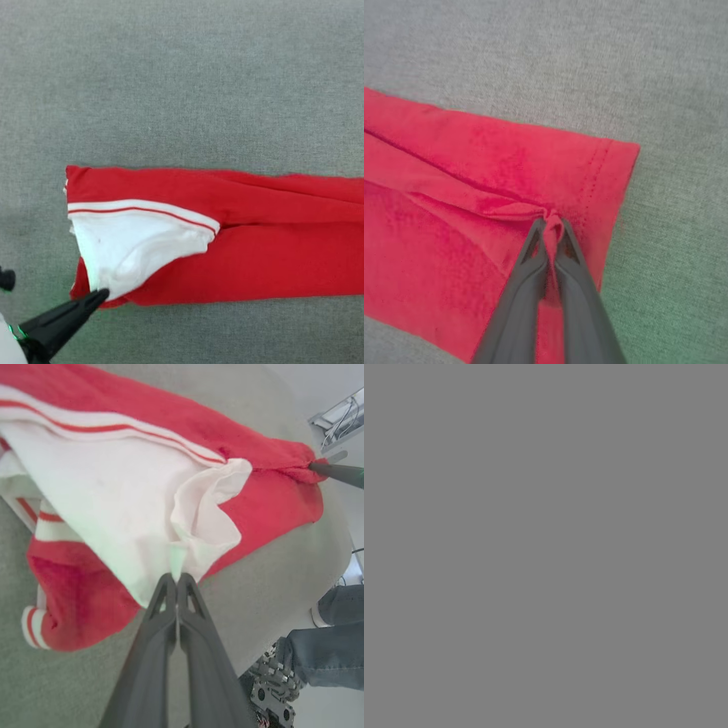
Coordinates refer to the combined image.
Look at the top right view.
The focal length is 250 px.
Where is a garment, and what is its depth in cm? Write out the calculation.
Location: (375, 202)
Edge pixels: (386, 323), (431, 106)
Apparent size = sqrt((431 - 386)^2 + (323 - 106)^2) = 222 px
Actual size ≈ 12.7 cm
Distance = focal length * actual size / apparent size = 250 * 12.7 / 222 = 14.3 cm
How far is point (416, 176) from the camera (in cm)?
13.4
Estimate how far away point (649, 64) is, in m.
0.136
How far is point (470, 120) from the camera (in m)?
0.139
